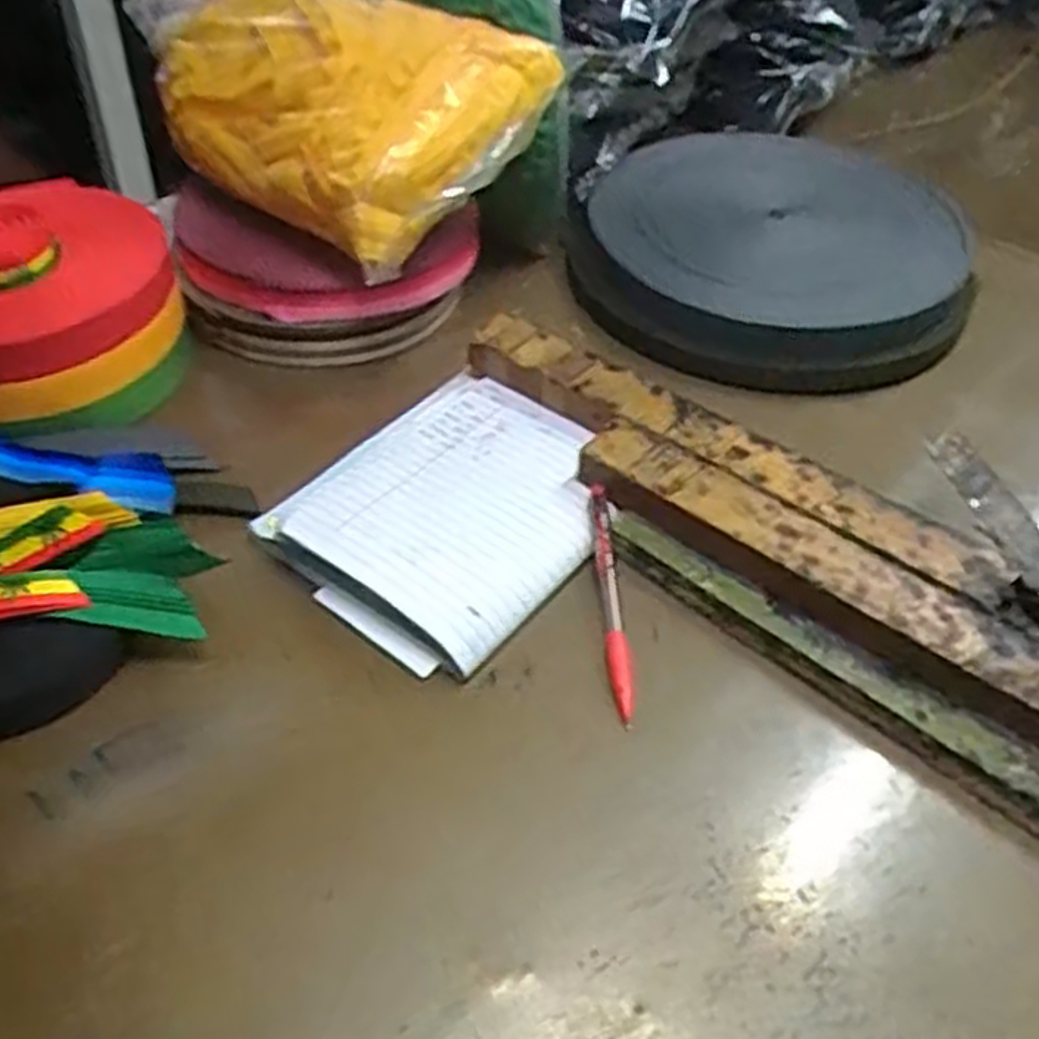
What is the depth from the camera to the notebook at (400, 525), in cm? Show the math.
Edges: (347, 623), (559, 415)
True span across the view: about 16.0 cm
Apparent span = sqrt((559 - 347)^2 + (623 - 415)^2) = 297 px
Focal length: about 1000 px
Depth = focal length * true span / apparent span = 1000 * 16.0 / 297 = 53.9 cm
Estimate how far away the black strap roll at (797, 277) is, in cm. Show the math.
Edges: (566, 231), (974, 293)
True span across the view: about 28.9 cm
Apparent span = sqrt((974 - 566)^2 + (293 - 231)^2) = 413 px
Depth = focal length * true span / apparent span = 1000 * 28.9 / 413 = 70.0 cm
